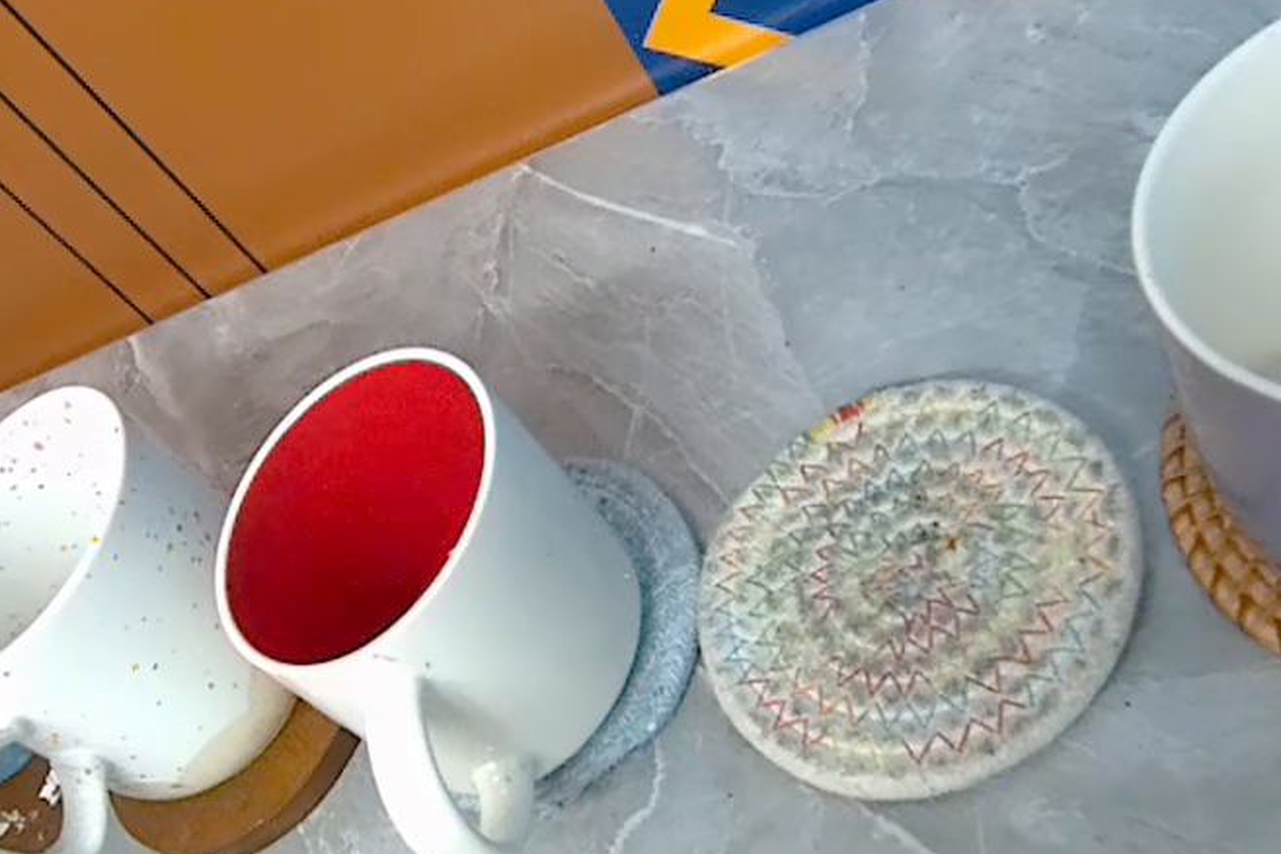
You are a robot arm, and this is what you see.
In this image, the depth of the bare woven coaster at pixel 915,587 is roughly 12.5 in.
To fit around the bare woven coaster at pixel 915,587, the fingers should spread 4.2 in.
